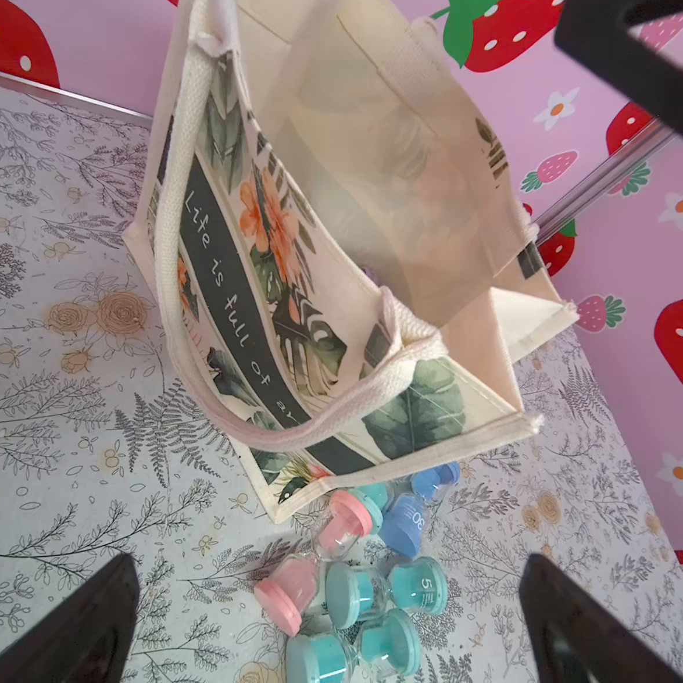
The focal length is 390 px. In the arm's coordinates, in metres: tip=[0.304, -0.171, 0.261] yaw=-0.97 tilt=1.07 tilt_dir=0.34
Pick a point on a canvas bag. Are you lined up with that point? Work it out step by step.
Canvas bag: at (342, 185)
Spot straight below the gripper: (185, 588)
Gap right in the image ≈ 0.038 m
Gap up in the image ≈ 0.230 m
Image right, in the arm's axes = (cos(yaw), sin(yaw)) = (cos(-0.97), sin(-0.97)) = (0.565, -0.825)
Image up, in the arm's axes = (-sin(yaw), cos(yaw)) = (0.825, 0.565)
Move = gap right * image right + gap up * image up = 0.038 * (0.565, -0.825) + 0.230 * (0.825, 0.565) = (0.211, 0.099) m
New position = tip + move = (0.304, -0.171) + (0.211, 0.099) = (0.515, -0.072) m
Distance to move = sqrt(0.211^2 + 0.099^2) = 0.233 m
Lined up (within 0.02 m)? 0.233 >= 0.02, so no
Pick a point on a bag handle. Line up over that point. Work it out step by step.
Bag handle: at (415, 338)
Spot straight below the gripper: (185, 588)
Gap right in the image ≈ 0.040 m
Gap up in the image ≈ 0.077 m
Image right, in the arm's axes = (cos(yaw), sin(yaw)) = (cos(-0.97), sin(-0.97)) = (0.565, -0.825)
Image up, in the arm's axes = (-sin(yaw), cos(yaw)) = (0.825, 0.565)
Move = gap right * image right + gap up * image up = 0.040 * (0.565, -0.825) + 0.077 * (0.825, 0.565) = (0.086, 0.011) m
New position = tip + move = (0.304, -0.171) + (0.086, 0.011) = (0.390, -0.160) m
Distance to move = sqrt(0.086^2 + 0.011^2) = 0.087 m
Lined up before moving (within 0.02 m)? 0.087 >= 0.02, so no
